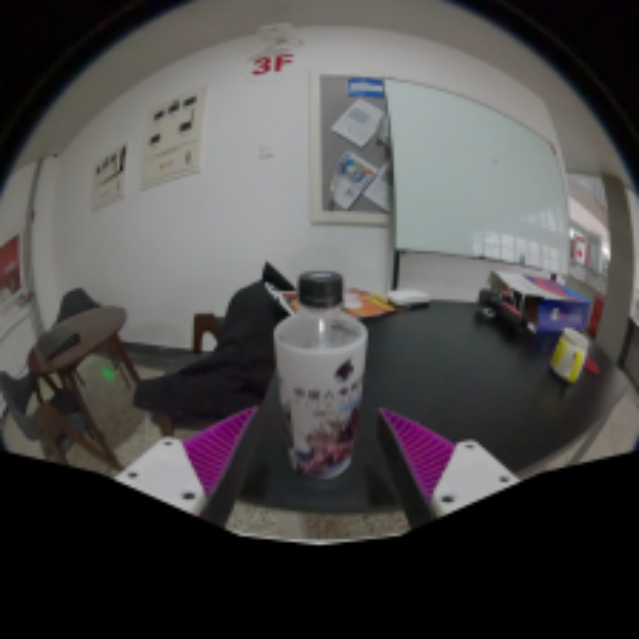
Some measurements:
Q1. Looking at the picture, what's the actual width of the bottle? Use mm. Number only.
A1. 54

